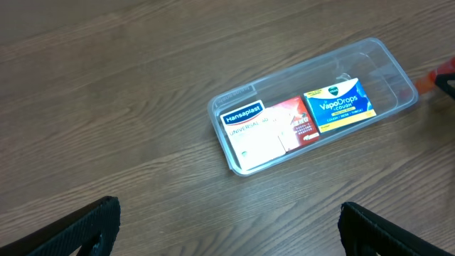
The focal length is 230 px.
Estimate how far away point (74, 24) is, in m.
0.53
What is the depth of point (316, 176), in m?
0.42
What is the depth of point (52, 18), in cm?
53.5
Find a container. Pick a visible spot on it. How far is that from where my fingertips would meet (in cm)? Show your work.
Where the fingertips would meet: at (226, 210), depth ≈ 9.5 cm
Container: at (362, 60), depth ≈ 43.3 cm
Forward = object depth - fingertip depth = 43.3 - 9.5 = 33.8 cm
Right of the fingertips ≈ 25.5 cm
Down from the fingertips ≈ -16.2 cm
Total distance = √(forward² + right² + down²) = √(33.8² + 25.5² + (-16.2)²) = 45.3 cm
